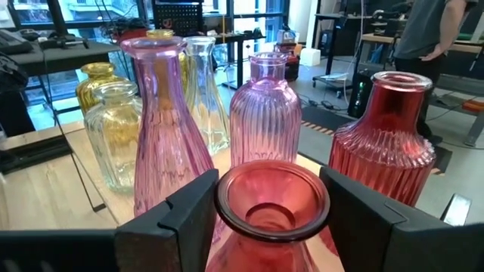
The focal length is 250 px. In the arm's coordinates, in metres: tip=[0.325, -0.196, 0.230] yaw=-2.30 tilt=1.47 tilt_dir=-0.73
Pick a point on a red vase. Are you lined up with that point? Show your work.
Red vase: at (271, 196)
Where the gripper would land if lowered straight down: (270, 177)
Error right in the picture ≈ -0.001 m
Error up in the picture ≈ -0.010 m
Picture right, in the arm's axes = (cos(yaw), sin(yaw)) = (cos(-2.30), sin(-2.30)) = (-0.666, -0.746)
Picture up, in the arm's axes = (-sin(yaw), cos(yaw)) = (0.746, -0.666)
Move = error right · picture right + error up · picture up = -0.001 · (-0.666, -0.746) + (-0.010) · (0.746, -0.666) = (-0.007, 0.007) m
New position = tip + move = (0.325, -0.196) + (-0.007, 0.007) = (0.318, -0.189) m
Length of the move = √((-0.007)² + 0.007²) = 0.010 m
Lined up (within 0.02 m)? 0.010 < 0.02, so yes
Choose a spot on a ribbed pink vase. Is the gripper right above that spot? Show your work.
Ribbed pink vase: at (174, 159)
Where the gripper would land if lowered straight down: (270, 177)
Error right in the picture ≈ -0.055 m
Error up in the picture ≈ 0.038 m
Picture right, in the arm's axes = (cos(yaw), sin(yaw)) = (cos(-2.30), sin(-2.30)) = (-0.666, -0.746)
Picture up, in the arm's axes = (-sin(yaw), cos(yaw)) = (0.746, -0.666)
Move = error right · picture right + error up · picture up = -0.055 · (-0.666, -0.746) + 0.038 · (0.746, -0.666) = (0.065, 0.016) m
New position = tip + move = (0.325, -0.196) + (0.065, 0.016) = (0.390, -0.180) m
Length of the move = √(0.065² + 0.016²) = 0.067 m
Lined up (within 0.02 m)? 0.067 ≥ 0.02, so no
